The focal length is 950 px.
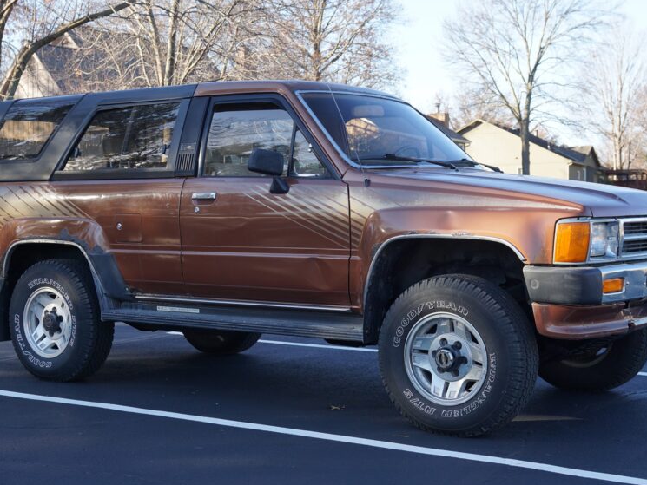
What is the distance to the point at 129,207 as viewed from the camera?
6.47 m

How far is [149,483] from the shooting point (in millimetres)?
4447

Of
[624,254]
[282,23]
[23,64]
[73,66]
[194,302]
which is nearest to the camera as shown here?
[624,254]

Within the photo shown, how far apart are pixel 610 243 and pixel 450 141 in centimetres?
188

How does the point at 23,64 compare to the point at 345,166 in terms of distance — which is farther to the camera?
the point at 23,64

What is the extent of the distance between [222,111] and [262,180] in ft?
2.26

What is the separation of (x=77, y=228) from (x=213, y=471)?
2654 mm

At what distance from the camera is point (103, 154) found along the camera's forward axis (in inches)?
268

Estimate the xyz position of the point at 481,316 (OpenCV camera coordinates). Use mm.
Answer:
(859, 402, 5185)

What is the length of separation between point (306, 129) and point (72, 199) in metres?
1.89

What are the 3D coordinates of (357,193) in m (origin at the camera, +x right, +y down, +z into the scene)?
(0.20, -0.29, 5.64)

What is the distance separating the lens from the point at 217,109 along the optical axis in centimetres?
640

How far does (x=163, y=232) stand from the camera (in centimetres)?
635

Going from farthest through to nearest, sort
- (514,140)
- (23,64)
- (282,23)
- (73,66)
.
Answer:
(514,140) → (73,66) → (282,23) → (23,64)

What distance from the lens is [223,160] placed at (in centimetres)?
627

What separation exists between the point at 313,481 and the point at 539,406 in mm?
2313

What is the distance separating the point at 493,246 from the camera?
5435 millimetres

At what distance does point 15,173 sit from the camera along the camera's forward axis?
279 inches

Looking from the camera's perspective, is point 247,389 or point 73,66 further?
point 73,66

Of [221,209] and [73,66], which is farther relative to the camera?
[73,66]

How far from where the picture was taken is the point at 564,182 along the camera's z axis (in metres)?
5.65

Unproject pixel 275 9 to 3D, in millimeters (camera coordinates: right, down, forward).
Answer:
(-1372, -6680, 27144)

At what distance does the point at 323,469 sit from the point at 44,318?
3.05 meters
